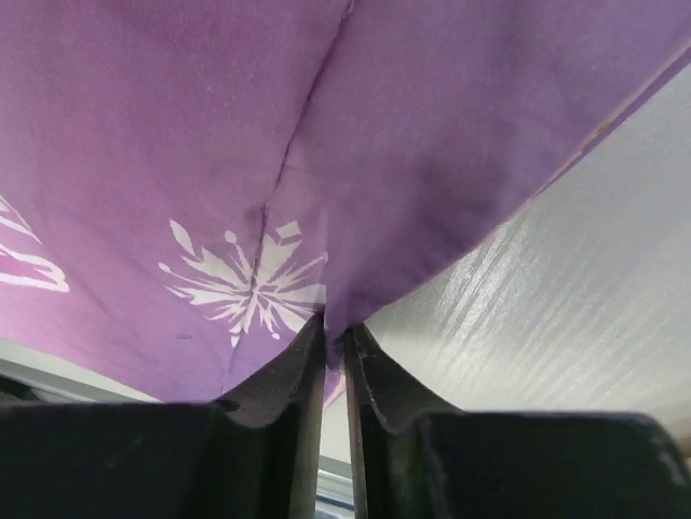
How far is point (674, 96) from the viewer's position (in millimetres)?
68

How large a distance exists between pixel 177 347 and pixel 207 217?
0.094m

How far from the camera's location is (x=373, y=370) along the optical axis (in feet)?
0.309

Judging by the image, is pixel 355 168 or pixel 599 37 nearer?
pixel 599 37

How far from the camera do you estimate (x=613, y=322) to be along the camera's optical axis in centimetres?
10.9

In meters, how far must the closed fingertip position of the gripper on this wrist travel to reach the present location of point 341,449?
0.124

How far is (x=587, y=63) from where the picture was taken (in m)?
0.069

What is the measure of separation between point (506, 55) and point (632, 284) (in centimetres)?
6.3

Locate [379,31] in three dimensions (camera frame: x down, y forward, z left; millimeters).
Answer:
(-40, 73, -6)

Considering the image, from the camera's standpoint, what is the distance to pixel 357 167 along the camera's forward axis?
0.313 ft

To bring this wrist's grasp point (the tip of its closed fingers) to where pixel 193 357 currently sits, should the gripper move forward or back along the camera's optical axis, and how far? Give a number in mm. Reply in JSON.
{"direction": "forward", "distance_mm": 42}

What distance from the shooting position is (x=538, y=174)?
0.276 feet

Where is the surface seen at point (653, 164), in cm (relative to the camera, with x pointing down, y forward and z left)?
(-1.8, 7.6, -5.6)

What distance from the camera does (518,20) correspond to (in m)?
0.068

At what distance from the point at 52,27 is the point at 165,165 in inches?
1.37

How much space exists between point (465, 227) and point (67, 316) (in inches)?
7.38

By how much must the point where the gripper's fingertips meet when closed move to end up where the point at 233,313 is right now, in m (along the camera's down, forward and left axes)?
(-0.002, 0.003, 0.036)

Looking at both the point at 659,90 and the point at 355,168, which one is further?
the point at 355,168

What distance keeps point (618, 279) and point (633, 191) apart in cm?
2.6

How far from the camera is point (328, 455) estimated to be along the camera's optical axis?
10.04 inches

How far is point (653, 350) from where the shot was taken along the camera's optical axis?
0.373ft

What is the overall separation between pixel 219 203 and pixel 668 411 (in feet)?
0.499

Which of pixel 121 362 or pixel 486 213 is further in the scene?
pixel 121 362

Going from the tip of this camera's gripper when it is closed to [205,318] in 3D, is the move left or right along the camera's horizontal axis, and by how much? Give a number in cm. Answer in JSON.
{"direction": "left", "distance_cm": 4.9}

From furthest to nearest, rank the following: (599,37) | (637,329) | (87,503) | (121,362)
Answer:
(121,362), (637,329), (599,37), (87,503)

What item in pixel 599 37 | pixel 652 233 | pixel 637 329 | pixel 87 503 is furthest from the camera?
pixel 637 329

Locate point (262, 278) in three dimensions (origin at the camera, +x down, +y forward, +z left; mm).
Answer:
(5, 135, 26)
